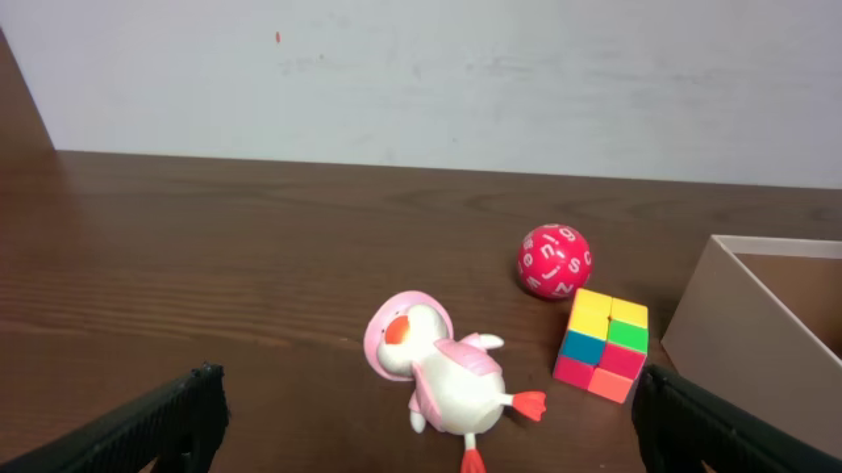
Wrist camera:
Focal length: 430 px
> Suppose you trimmed away the left half of the picture. Would most of the colour cube at pixel column 600, row 360 remain?
a: yes
b: no
a
> Pulling the colour cube at pixel column 600, row 360 to centre it in the picture: is the leading edge its left or right side?
a: left
b: right
a
> If the red toy were pushed directly toward the centre of the photo, which way would it move in the image, left or right?
a: left
b: right
a
> Which direction, right or left, do you sweep the red toy to get it farther from the gripper, as the camera sees it?
a: right
b: left
a
> Printing this photo line by line beginning at the top, would the red toy start printing earlier than the colour cube at pixel column 600, row 360?
a: yes
b: no
a
